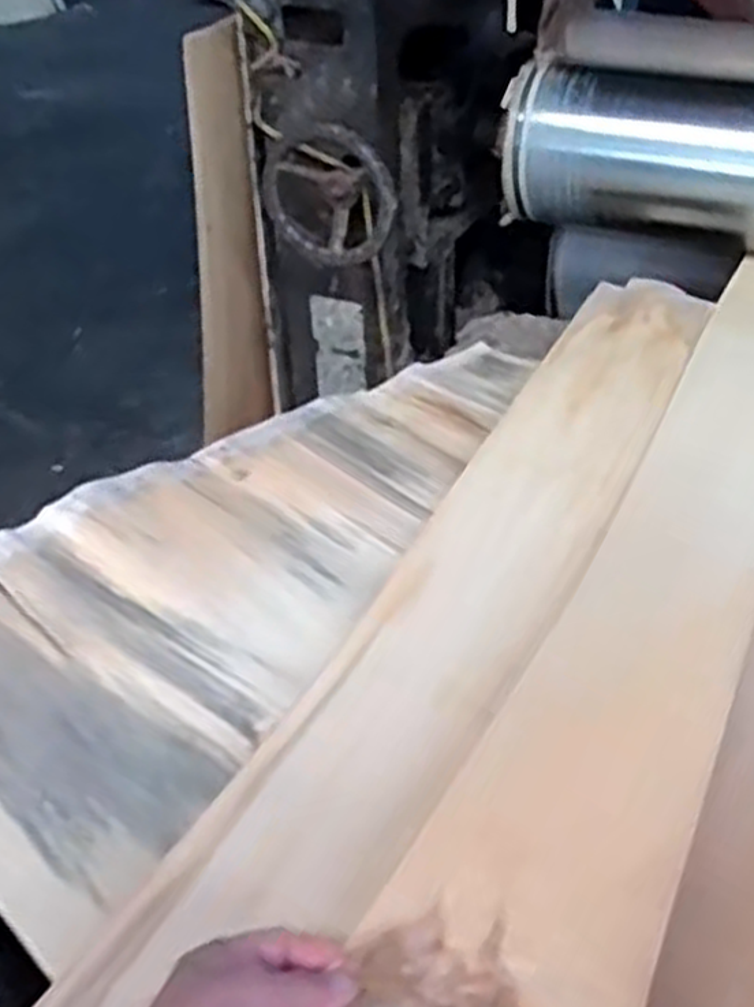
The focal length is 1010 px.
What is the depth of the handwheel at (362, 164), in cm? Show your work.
Edges: (330, 122), (330, 268)
Physical size ~ 17.2 cm
Apparent size = 268 - 122 = 146 px
Distance from the camera = focal length * physical size / apparent size = 1010 * 17.2 / 146 = 119.0 cm
